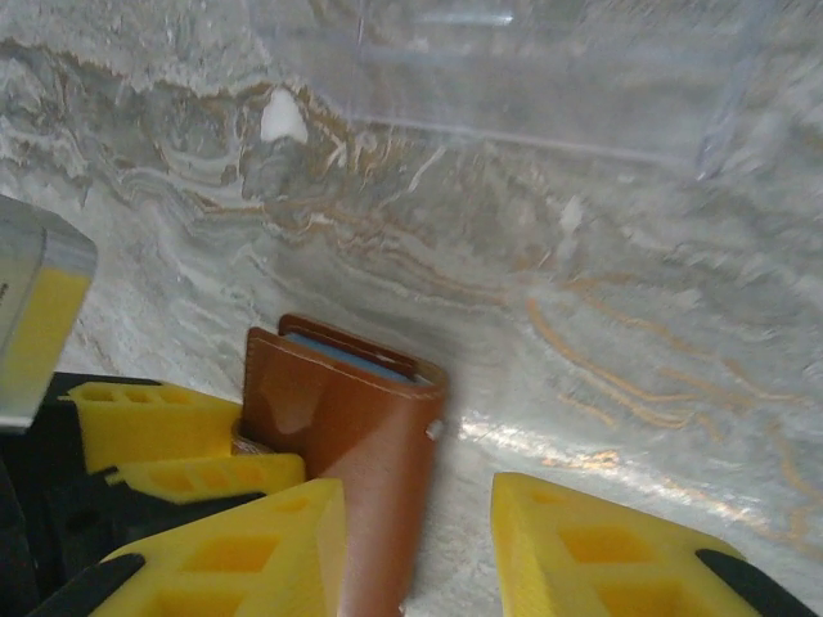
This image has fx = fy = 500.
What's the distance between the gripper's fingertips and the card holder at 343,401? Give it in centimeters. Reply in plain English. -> My estimate: 7.1 centimetres.
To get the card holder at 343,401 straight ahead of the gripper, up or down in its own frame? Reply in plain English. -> The gripper should go down.
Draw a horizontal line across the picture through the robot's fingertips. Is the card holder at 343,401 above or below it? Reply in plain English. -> The card holder at 343,401 appears above the robot's fingertips in the picture.
